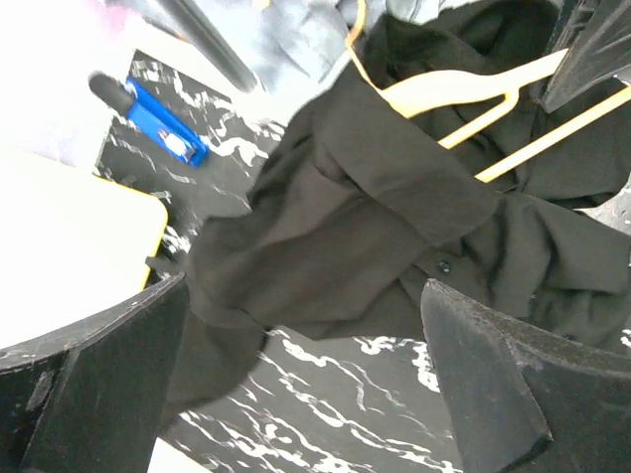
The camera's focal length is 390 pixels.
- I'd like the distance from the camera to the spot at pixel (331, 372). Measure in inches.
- 18 inches.
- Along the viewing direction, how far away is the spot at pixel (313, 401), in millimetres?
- 456 millimetres.
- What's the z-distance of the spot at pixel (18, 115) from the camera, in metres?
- 0.43 metres.
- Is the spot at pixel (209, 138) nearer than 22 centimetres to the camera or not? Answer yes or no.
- No.
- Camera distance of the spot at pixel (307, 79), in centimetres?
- 43 centimetres.
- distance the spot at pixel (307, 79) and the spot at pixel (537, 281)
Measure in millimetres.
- 303 millimetres.
